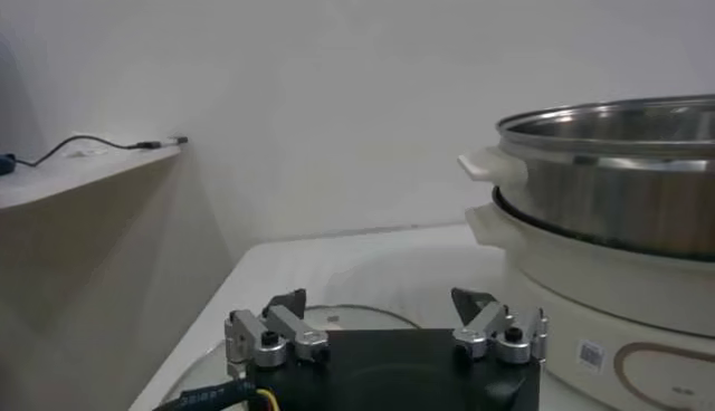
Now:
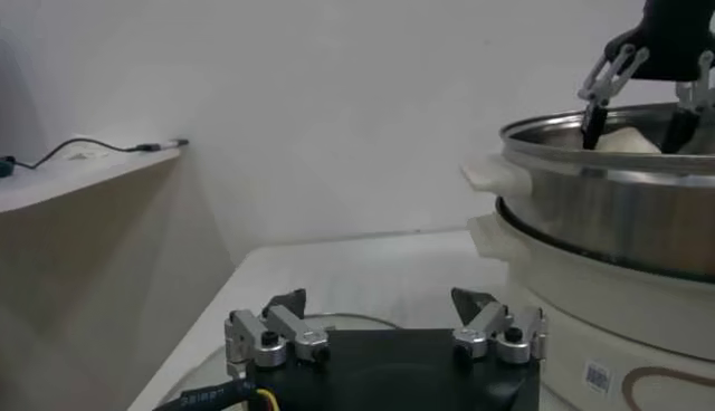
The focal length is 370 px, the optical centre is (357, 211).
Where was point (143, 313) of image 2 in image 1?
[143, 310]
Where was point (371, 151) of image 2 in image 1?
[369, 147]
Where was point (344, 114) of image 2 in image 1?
[342, 111]
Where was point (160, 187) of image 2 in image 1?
[159, 184]
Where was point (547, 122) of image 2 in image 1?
[541, 116]
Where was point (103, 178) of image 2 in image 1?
[105, 174]
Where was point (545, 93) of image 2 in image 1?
[539, 89]
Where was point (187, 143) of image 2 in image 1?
[186, 141]
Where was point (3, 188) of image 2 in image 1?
[5, 185]
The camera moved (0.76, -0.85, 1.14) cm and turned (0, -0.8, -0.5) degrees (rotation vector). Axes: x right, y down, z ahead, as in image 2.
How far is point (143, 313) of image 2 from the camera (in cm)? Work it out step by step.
Match in image 1: (143, 310)
Lens distortion: small
With the camera's turn undone = (143, 310) rotated by (0, 0.8, 0.5) degrees = (149, 307)
Parallax in x = 149 - 143 = 6 px, too small to triangulate
Depth by eye ≈ 83.3 cm
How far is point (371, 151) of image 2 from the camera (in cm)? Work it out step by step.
Match in image 1: (369, 147)
Lens distortion: small
With the camera's turn undone = (369, 147) rotated by (0, 0.8, 0.5) degrees = (375, 147)
Parallax in x = 375 - 371 = 4 px, too small to triangulate
Depth by eye ≈ 68.3 cm
